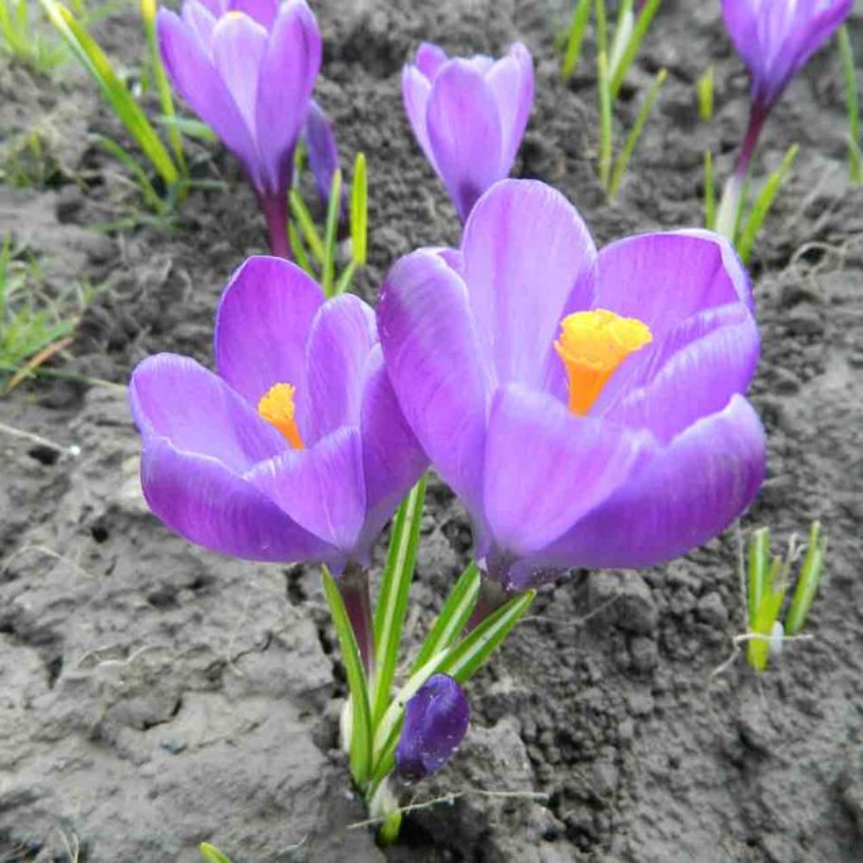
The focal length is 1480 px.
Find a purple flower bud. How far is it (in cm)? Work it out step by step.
Pixel: (432, 727)
Endpoints: (411, 780), (451, 678)
Apparent span = √((451 - 411)² + (780 - 678)²) = 110 px
Real span ≈ 1.8 cm
Depth = focal length × real span / apparent span = 1480 × 1.8 / 110 = 24.2 cm
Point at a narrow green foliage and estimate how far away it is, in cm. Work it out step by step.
Pixel: (394, 594)
Endpoints: (375, 722), (424, 477)
Apparent span = √((424 - 375)² + (722 - 477)²) = 250 px
Real span ≈ 4.5 cm
Depth = focal length × real span / apparent span = 1480 × 4.5 / 250 = 26.6 cm
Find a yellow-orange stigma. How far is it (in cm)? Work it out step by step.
Pixel: (595, 351)
Endpoints: (570, 409), (619, 315)
Apparent span = √((619 - 570)² + (409 - 315)²) = 106 px
Real span ≈ 1.5 cm
Depth = focal length × real span / apparent span = 1480 × 1.5 / 106 = 20.9 cm
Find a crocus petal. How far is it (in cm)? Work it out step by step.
Pixel: (438, 366)
Endpoints: (411, 254), (473, 510)
Apparent span = √((473 - 411)² + (510 - 254)²) = 263 px
Real span ≈ 3.5 cm
Depth = focal length × real span / apparent span = 1480 × 3.5 / 263 = 19.7 cm
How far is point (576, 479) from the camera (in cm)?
19.3
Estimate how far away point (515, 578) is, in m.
0.218
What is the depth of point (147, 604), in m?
0.304
